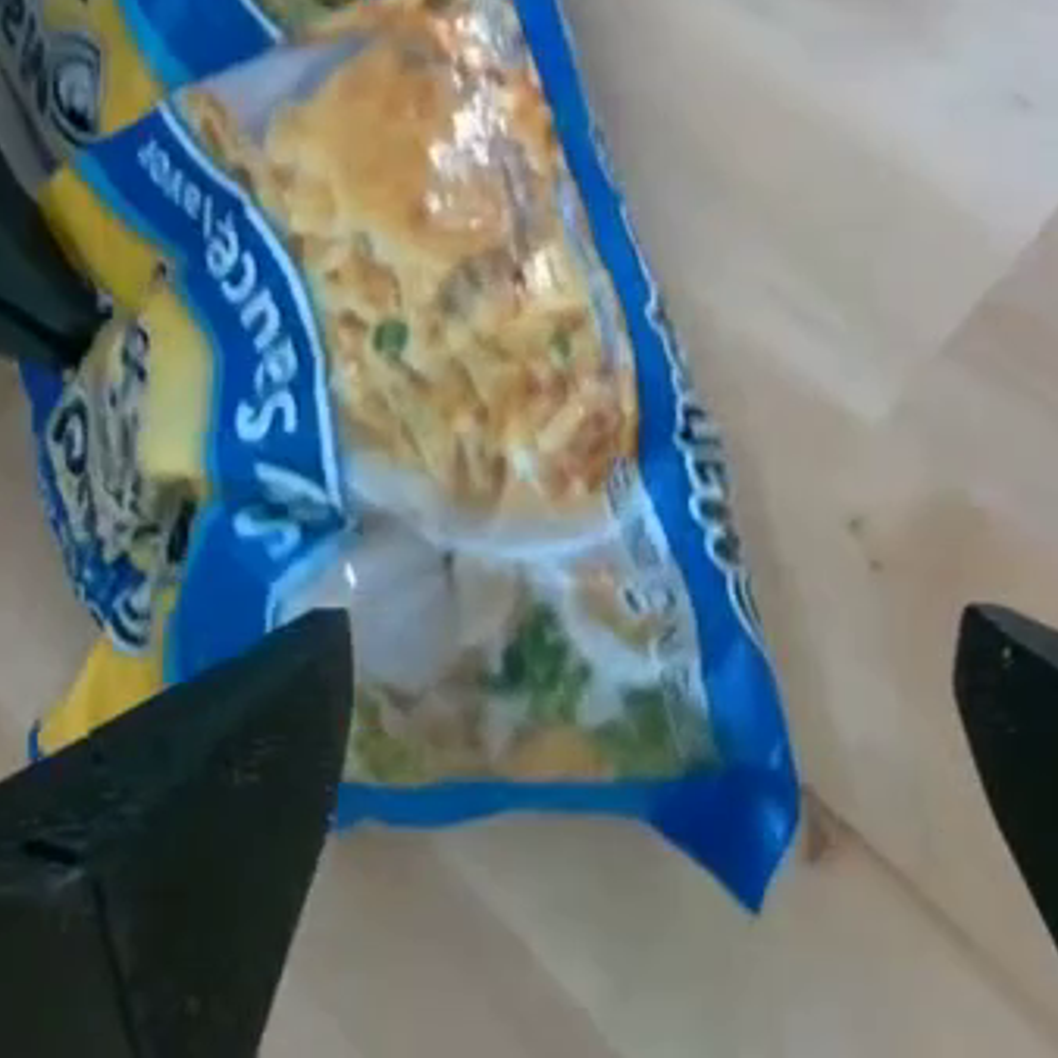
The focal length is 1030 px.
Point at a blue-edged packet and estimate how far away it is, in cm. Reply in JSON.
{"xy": [377, 421], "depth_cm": 13.0}
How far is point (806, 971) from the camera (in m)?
0.142
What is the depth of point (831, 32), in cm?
16.1
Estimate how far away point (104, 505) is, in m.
0.148
